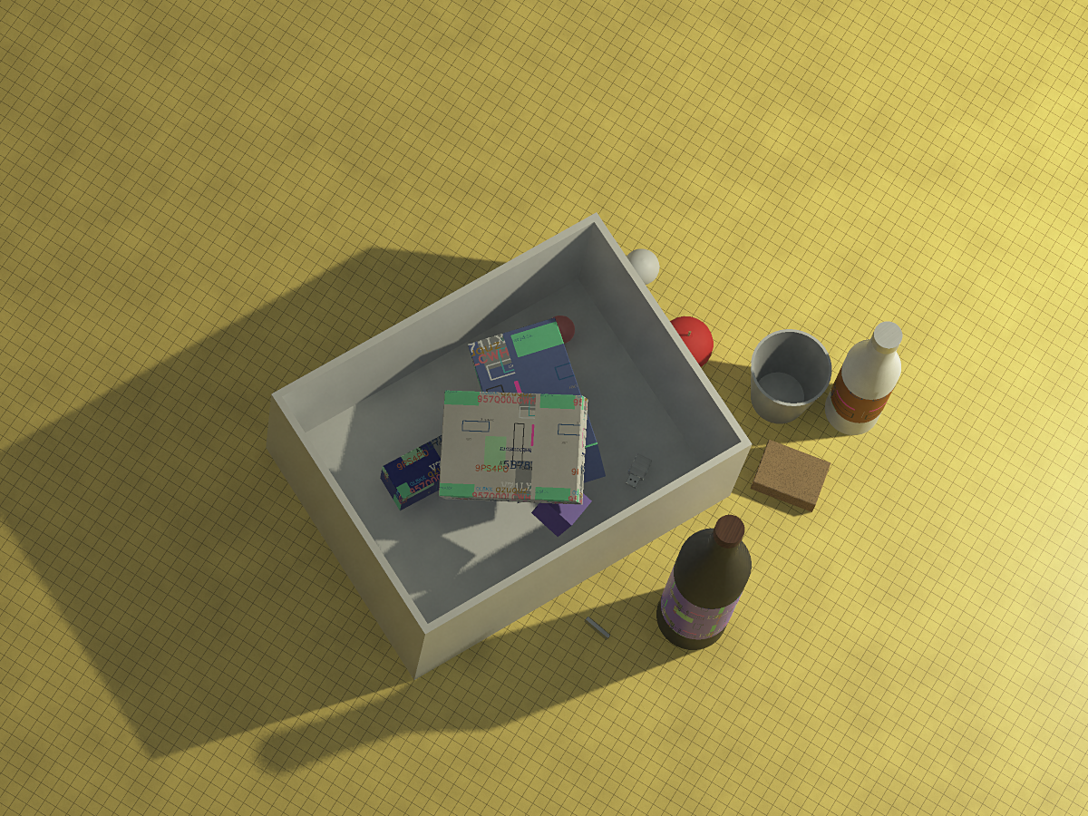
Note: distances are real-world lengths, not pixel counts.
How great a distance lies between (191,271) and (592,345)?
1.445ft

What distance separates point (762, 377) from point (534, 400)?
0.346 m

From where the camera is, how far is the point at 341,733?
449.1 cm

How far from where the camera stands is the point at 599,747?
451.3cm

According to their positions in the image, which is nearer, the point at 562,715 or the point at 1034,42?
the point at 562,715

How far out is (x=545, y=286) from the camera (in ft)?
15.210

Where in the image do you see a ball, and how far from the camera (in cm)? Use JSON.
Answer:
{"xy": [645, 264], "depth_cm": 465.7}

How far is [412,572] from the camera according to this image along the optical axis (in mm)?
4554

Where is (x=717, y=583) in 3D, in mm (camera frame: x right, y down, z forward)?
(176, 178, 4366)

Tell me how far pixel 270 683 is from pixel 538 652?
0.284 meters

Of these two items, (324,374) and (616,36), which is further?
(616,36)

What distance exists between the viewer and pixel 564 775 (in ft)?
14.760

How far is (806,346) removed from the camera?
15.110 feet

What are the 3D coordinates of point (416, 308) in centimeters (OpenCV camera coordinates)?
(-13.8, -10.7, 465.7)

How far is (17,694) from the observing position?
447.2 centimetres

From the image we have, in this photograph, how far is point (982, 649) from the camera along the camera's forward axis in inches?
180.65
